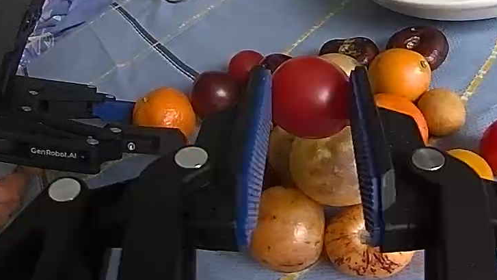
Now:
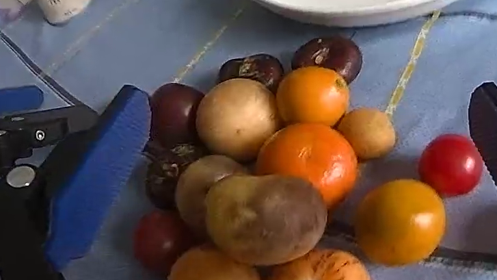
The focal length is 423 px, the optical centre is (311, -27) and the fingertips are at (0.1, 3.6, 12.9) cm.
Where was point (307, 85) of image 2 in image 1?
[395, 63]
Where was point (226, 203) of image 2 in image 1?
[308, 145]
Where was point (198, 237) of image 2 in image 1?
[280, 178]
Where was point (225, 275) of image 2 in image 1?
[296, 209]
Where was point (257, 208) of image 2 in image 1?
[333, 150]
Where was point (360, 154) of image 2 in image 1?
[432, 127]
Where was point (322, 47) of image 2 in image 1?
[414, 35]
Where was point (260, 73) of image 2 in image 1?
[357, 52]
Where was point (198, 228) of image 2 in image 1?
[282, 169]
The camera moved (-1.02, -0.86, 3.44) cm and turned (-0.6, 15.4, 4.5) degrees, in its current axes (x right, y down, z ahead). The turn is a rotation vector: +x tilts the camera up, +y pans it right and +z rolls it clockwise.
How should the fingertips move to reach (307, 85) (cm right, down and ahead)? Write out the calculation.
Match in image 1: (395, 63)
Lens distortion: small
Without the rotation = (395, 63) rotated by (0.6, -15.4, -4.5) degrees = (287, 54)
Shift in y = 54 − 85 = -31 px
Pixels from centre = 54 − (-27) = 81 px
Depth = (focal length × move down − pixels from centre × move ahead) ÷ shift = (423 × (-0.86) − 81 × 3.44) ÷ (-31) = (-363.78 − 278.64) ÷ (-31) = -642.42 ÷ (-31) = 20.7 cm
Right of the camera ≈ -0.2 cm
Down from the camera ≈ 5.7 cm
From the fingertips = (right, down, depth) − fingertips = (-0.2, 5.7, 20.7) − (0.1, 3.6, 12.9) = (-0.3, 2.1, 7.8) cm
Would closing now pinch that exact spot? no
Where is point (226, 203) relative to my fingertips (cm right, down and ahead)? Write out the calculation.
Match in image 1: (308, 145)
Lens distortion: too large to triangulate
Depth by eye ≈ 13.3 cm
Right of the camera ≈ -3.0 cm
Down from the camera ≈ 8.2 cm
From the fingertips = (right, down, depth) − fingertips = (-3.0, 8.2, 13.3) − (0.1, 3.6, 12.9) = (-3.1, 4.6, 0.4) cm
Would closing now pinch that exact spot? no
